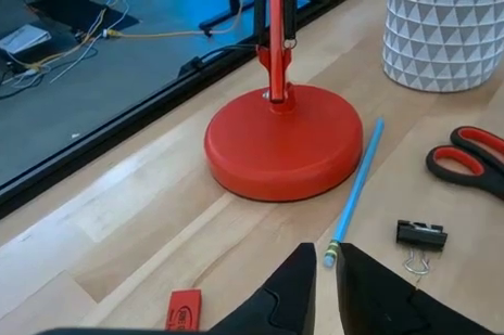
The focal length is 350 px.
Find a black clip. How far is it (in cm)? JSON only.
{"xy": [420, 235], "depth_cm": 24.6}
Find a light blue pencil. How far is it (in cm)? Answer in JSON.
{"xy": [357, 185], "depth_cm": 28.9}
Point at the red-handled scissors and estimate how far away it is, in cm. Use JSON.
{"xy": [487, 163], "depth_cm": 29.2}
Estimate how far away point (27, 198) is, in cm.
30.7
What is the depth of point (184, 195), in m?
0.30
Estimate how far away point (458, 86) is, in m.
0.37
